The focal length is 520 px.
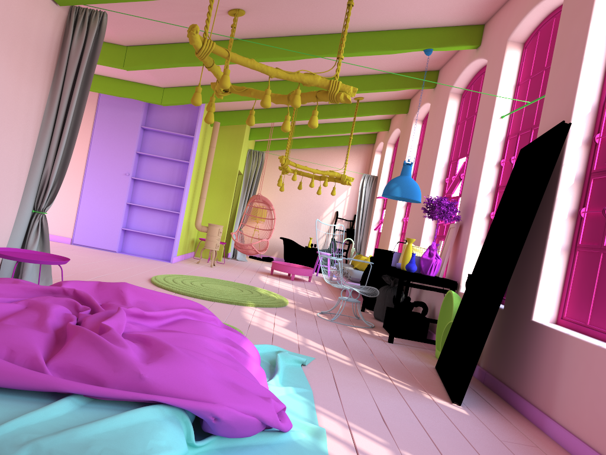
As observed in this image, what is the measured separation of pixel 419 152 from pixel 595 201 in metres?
6.29

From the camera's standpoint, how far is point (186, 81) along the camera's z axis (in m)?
8.45

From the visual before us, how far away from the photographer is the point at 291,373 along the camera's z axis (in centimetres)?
389

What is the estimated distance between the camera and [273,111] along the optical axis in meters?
10.8

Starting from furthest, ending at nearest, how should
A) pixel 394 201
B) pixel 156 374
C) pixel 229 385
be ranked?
pixel 394 201
pixel 229 385
pixel 156 374

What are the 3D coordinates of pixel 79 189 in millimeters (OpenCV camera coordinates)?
(-4040, -789, 9490)

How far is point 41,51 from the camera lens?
4.70 metres

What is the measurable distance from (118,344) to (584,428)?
2814mm

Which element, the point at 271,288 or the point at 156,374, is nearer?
the point at 156,374

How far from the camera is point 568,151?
4.14 meters

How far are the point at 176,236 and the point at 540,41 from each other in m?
6.60

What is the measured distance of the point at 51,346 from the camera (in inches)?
92.1

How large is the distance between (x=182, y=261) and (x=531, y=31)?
23.5 ft

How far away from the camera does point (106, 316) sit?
276 centimetres

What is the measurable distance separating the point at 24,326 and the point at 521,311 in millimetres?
3654

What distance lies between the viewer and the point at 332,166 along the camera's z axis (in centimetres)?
1508

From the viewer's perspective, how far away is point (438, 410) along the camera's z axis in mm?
3690

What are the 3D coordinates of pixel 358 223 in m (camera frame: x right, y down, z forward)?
(1.42, -0.27, 13.31)

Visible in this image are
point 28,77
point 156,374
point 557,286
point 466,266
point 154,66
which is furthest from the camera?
point 154,66

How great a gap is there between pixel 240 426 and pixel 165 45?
5626mm

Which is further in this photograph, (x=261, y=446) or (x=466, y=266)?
(x=466, y=266)

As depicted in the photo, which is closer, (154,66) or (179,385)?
(179,385)

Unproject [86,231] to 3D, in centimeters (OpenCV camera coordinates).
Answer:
(-392, -4, 948)
